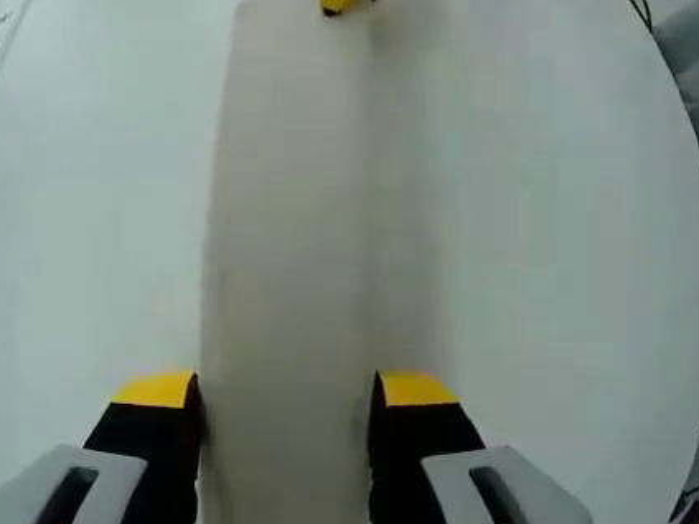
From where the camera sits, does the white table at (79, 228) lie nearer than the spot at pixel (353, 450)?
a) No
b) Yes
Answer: a) No
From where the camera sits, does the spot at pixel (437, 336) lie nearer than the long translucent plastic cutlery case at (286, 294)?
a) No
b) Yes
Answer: a) No
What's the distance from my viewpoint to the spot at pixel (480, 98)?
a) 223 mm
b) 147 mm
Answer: b) 147 mm
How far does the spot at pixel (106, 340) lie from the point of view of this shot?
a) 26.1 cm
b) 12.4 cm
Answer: b) 12.4 cm
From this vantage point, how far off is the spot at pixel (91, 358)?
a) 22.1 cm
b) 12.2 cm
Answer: b) 12.2 cm
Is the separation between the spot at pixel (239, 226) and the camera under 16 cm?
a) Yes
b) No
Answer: a) Yes
